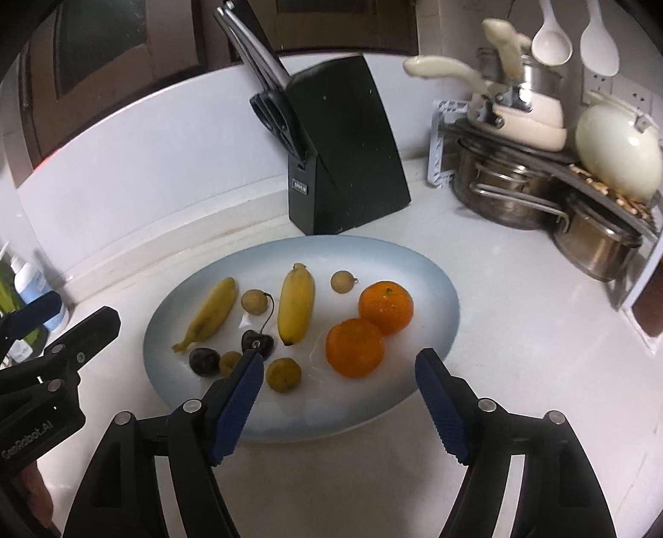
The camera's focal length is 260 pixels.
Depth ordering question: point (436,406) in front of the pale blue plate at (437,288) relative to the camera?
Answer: Yes
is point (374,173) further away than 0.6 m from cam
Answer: No
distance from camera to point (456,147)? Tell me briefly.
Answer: 0.386 m, roughly.
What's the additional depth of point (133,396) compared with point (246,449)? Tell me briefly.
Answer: Around 0.031 m, I think.
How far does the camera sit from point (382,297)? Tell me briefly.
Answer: I'd estimate 0.210 m.
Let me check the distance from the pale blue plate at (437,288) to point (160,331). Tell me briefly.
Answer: Close to 0.288 m.
